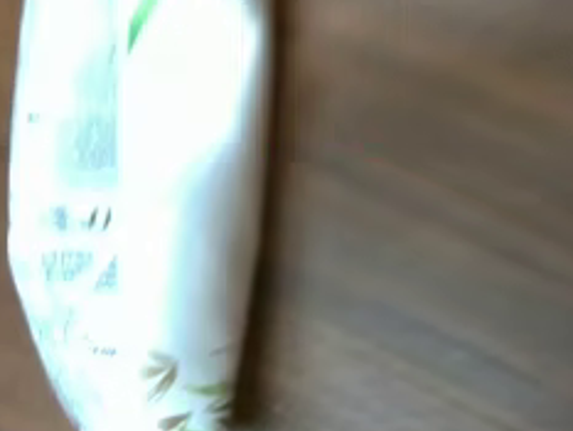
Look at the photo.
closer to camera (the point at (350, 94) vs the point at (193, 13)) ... the point at (193, 13)
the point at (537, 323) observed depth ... 8in
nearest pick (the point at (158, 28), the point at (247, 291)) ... the point at (158, 28)
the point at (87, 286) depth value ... 8in
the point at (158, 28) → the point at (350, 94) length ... 2in
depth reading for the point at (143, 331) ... 8in
